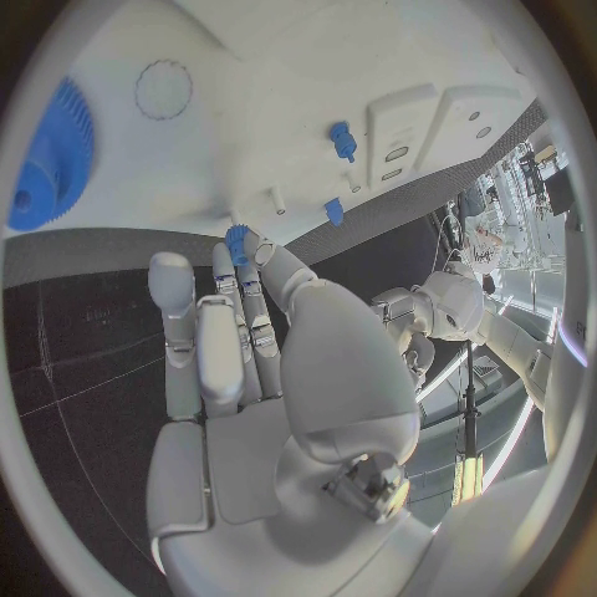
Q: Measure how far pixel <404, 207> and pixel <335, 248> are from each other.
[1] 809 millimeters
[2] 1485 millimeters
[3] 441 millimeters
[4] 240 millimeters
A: [4]
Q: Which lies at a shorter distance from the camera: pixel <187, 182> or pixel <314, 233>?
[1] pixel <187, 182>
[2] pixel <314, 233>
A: [1]
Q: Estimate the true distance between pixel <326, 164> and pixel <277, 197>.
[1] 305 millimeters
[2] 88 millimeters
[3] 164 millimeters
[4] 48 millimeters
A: [4]
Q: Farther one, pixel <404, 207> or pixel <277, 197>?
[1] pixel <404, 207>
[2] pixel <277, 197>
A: [1]
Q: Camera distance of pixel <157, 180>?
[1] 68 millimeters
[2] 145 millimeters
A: [1]
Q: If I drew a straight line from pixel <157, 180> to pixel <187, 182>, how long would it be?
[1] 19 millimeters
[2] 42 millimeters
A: [1]
